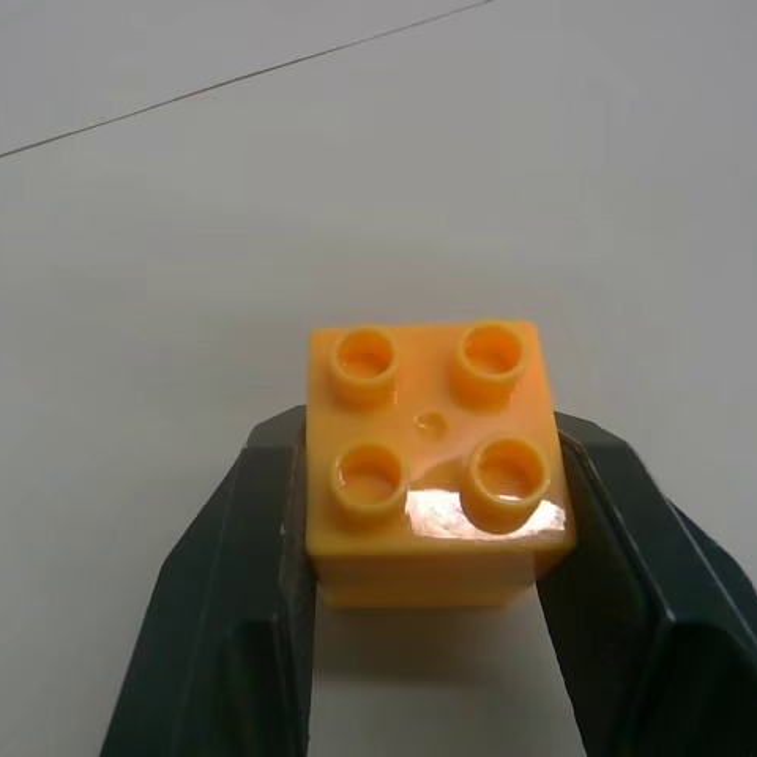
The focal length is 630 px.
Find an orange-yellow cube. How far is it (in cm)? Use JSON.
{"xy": [437, 500], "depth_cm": 7.3}
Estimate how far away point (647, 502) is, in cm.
6.7
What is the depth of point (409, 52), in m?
0.178
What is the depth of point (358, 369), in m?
0.083
